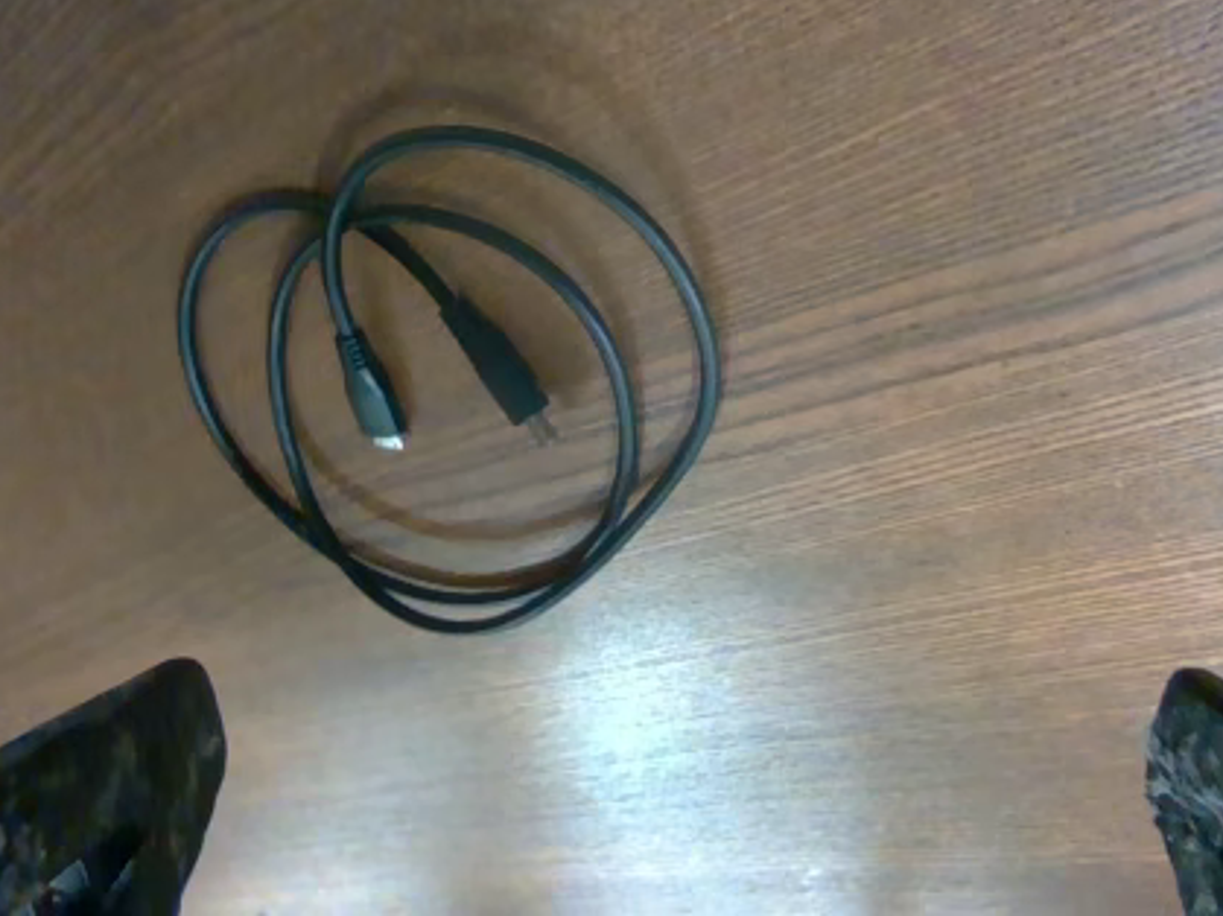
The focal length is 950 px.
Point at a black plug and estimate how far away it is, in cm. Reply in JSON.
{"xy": [506, 374], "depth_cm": 28.6}
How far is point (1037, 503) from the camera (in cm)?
25.8
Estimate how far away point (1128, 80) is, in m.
0.207
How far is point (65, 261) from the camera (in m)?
0.345
